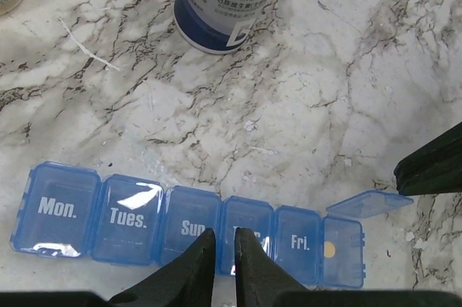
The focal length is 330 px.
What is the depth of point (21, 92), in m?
0.167
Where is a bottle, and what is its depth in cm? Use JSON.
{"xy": [215, 16], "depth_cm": 18.2}
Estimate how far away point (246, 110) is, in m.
0.211
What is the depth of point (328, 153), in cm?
22.4
